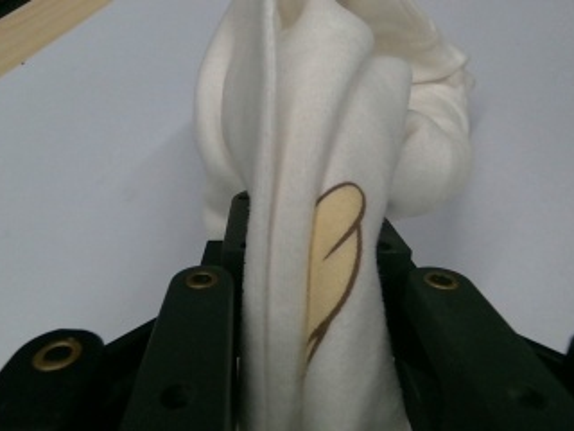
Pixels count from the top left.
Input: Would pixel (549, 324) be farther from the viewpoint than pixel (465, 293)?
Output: yes
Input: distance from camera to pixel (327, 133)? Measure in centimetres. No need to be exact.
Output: ~8 cm
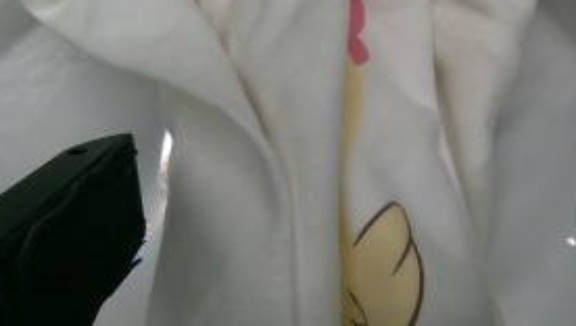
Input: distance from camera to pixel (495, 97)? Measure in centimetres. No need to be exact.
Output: ~10 cm
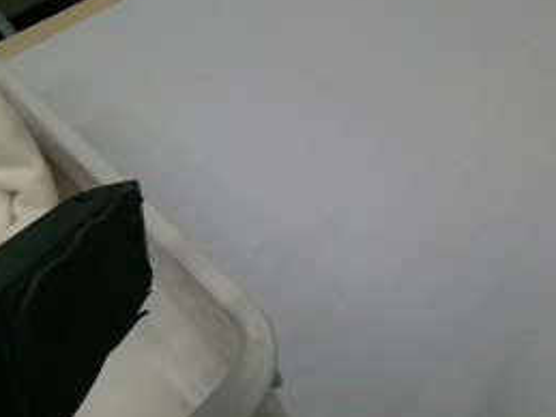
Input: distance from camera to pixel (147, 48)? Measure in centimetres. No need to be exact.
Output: ~37 cm
